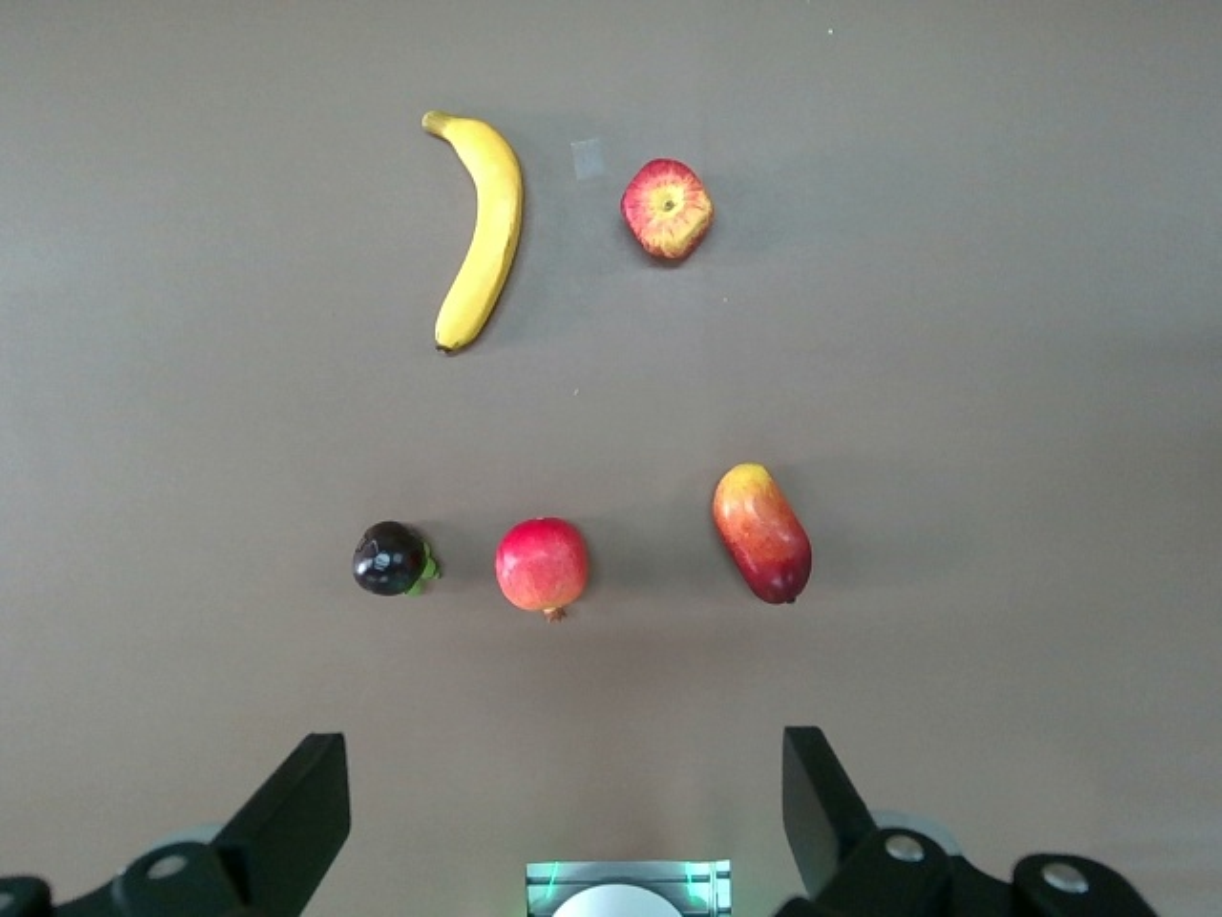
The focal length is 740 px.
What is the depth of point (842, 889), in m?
0.097
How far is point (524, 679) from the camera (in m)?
0.679
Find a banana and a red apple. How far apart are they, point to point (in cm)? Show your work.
Banana: pixel (482, 148), depth ≈ 58.3 cm
Red apple: pixel (663, 205), depth ≈ 55.3 cm
Offset in the image plane ≈ 15.2 cm
Depth offset = 58.3 − 55.3 = 3.0 cm
Total distance = √(offset in the image plane² + depth offset²) = √(15.2² + 3.0²) = 15.5 cm
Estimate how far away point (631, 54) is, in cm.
59.1
